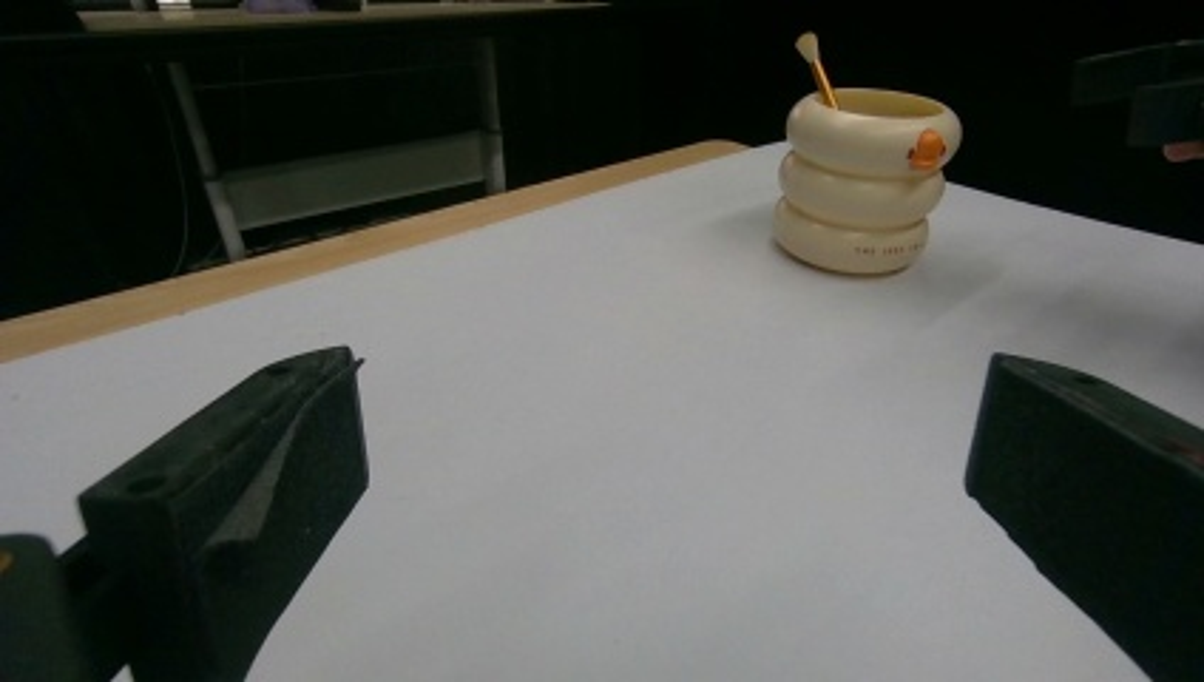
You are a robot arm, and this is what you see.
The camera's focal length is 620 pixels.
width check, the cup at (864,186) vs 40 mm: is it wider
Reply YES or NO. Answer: YES
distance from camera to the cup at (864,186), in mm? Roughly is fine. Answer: 367 mm
